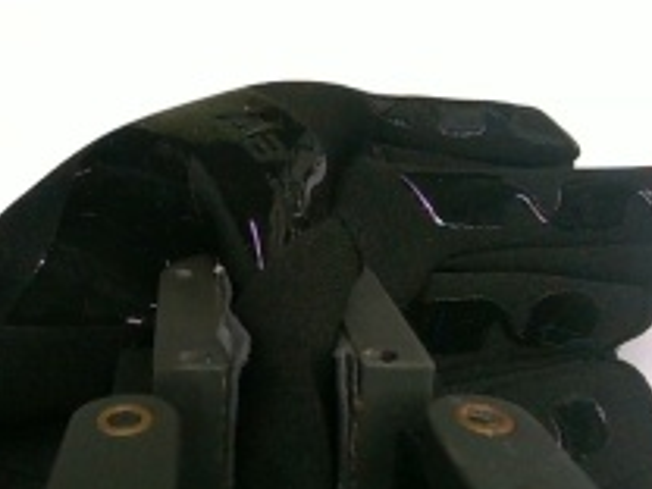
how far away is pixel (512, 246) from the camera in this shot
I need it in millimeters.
136 millimeters

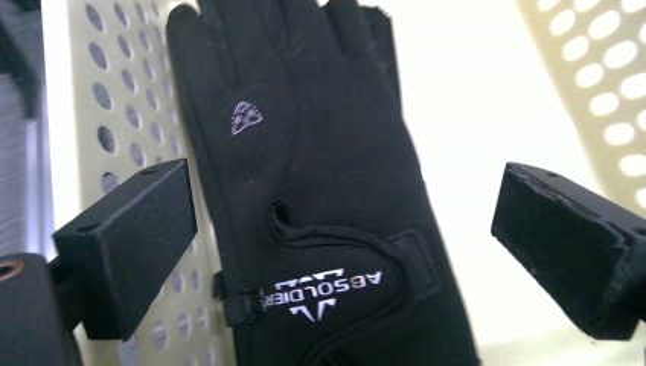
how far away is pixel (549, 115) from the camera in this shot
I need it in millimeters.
167 millimeters

